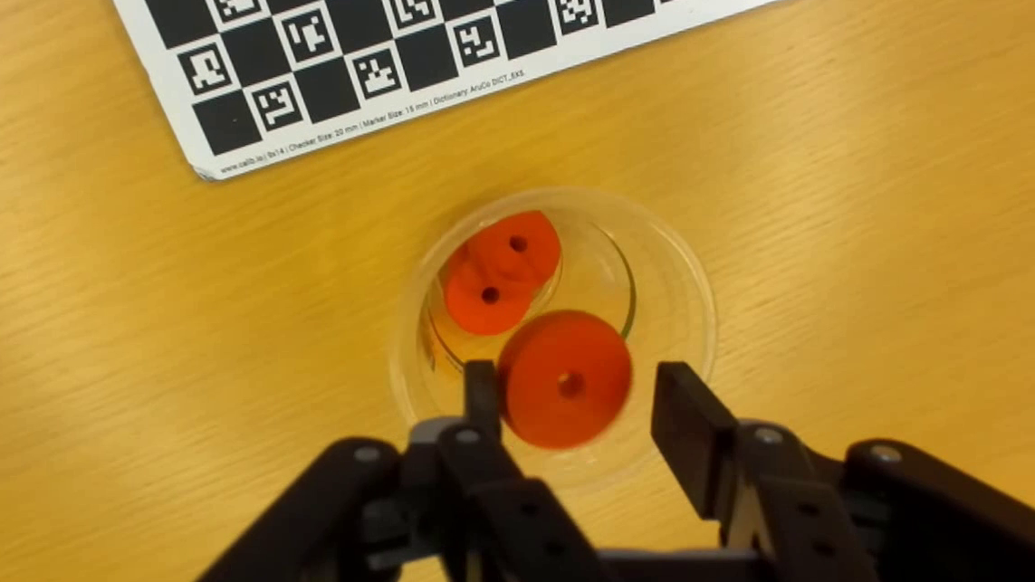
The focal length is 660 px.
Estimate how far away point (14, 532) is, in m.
0.31
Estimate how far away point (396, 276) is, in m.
0.29
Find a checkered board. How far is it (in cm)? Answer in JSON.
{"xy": [292, 65], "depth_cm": 24.9}
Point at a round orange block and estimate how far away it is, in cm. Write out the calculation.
Location: (566, 359)
Edges: (557, 311), (575, 446)
Apparent size = √((575 - 557)² + (446 - 311)²) = 136 px
Real size ≈ 3.6 cm
Depth = focal length × real size / apparent size = 660 × 3.6 / 136 = 17.5 cm
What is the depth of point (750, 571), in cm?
9.3
